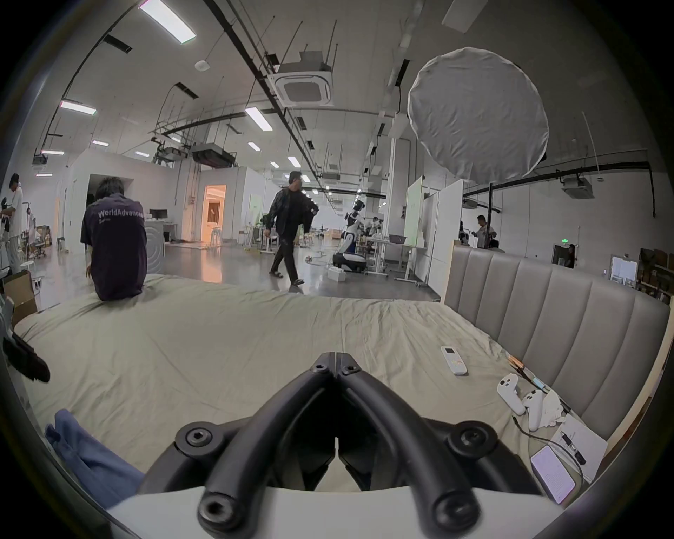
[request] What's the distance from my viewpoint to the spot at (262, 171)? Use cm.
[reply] 693 centimeters
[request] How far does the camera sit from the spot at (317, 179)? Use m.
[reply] 7.01 meters
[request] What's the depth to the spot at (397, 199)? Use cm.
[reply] 559 centimeters
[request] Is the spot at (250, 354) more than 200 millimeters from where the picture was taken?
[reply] Yes
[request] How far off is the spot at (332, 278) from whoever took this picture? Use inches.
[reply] 135 inches
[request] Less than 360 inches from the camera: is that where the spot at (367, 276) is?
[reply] Yes
